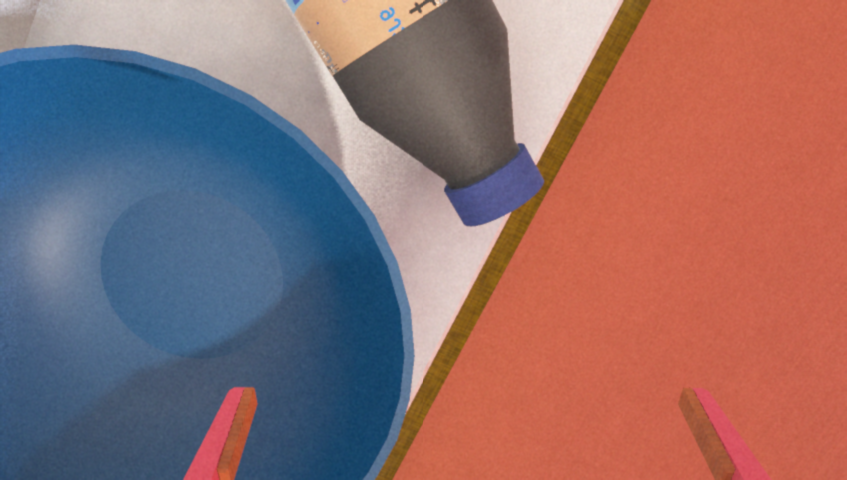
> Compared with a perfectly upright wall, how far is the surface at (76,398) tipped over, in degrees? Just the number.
42
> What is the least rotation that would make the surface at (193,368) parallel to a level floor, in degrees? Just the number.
13
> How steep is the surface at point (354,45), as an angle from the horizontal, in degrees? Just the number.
32
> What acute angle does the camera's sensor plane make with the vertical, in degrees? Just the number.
72
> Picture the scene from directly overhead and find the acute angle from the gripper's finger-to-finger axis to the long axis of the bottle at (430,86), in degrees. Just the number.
59
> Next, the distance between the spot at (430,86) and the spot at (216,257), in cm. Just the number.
11.5
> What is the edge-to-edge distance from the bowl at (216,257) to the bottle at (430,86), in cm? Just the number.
1.7
